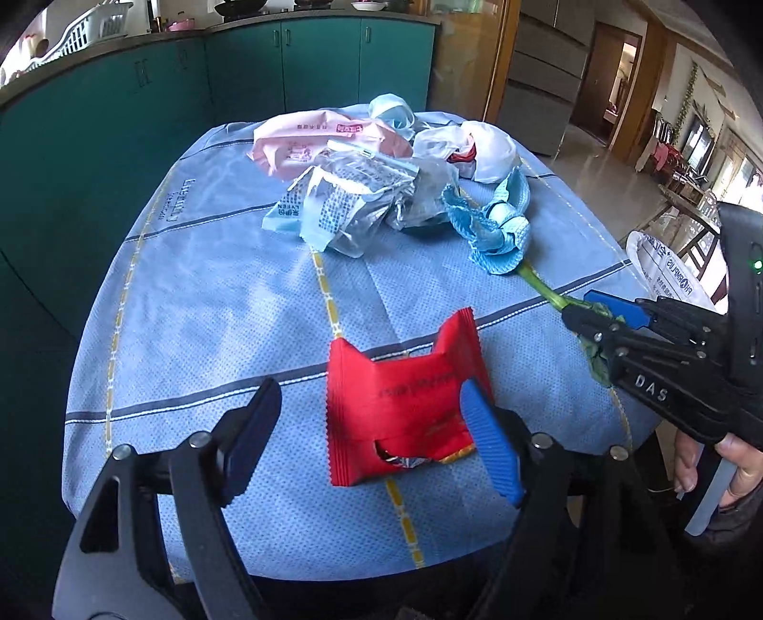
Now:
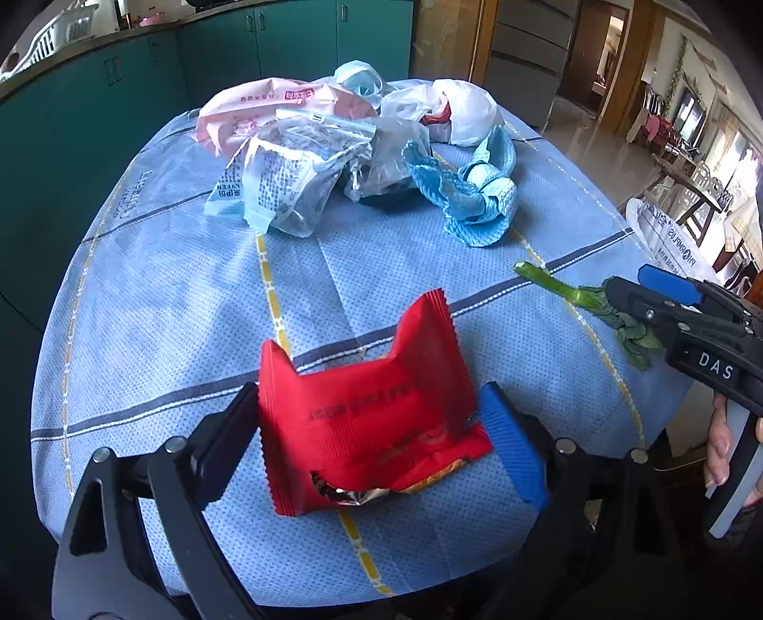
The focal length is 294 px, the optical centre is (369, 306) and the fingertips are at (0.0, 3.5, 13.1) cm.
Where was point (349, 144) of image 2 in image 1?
[396, 181]
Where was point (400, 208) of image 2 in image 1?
[433, 238]
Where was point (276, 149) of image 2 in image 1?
[338, 181]
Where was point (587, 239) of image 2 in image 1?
[588, 270]
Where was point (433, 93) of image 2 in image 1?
[461, 134]
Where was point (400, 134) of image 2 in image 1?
[437, 175]
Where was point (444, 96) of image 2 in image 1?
[471, 138]
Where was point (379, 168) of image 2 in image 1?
[420, 204]
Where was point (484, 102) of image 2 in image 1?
[505, 145]
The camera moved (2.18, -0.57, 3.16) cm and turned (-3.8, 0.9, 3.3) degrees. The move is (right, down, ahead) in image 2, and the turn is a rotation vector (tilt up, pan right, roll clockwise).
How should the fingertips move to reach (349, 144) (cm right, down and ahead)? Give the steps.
In image 1: (396, 181)
Lens distortion: too large to triangulate
Depth by eye ≈ 14.7 cm
Right of the camera ≈ -1.1 cm
Down from the camera ≈ -9.1 cm
From the fingertips = (right, down, depth) - fingertips = (-1.1, -9.1, 14.7) - (0.0, 3.5, 13.1) = (-1.1, -12.6, 1.6) cm
Between the fingers? no
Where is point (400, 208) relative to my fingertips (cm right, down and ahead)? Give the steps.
In image 1: (433, 238)
Lens distortion: small
Without the rotation = (433, 238) rotated by (3.8, -0.9, -3.3) degrees = (425, 214)
Parallax in x = 425 - 400 = 25 px
Pixels from centre = 425 - 369 = 56 px
Depth = (focal length × move right - pixels from centre × move ahead) / parallax = (294 × 2.18 - 56 × 3.16) / 25 = (640.92 - 176.96) / 25 = 463.96 / 25 = 18.6 cm
Right of the camera ≈ 2.1 cm
Down from the camera ≈ -6.5 cm
From the fingertips = (right, down, depth) - fingertips = (2.1, -6.5, 18.6) - (0.0, 3.5, 13.1) = (2.1, -10.0, 5.5) cm
Between the fingers? no
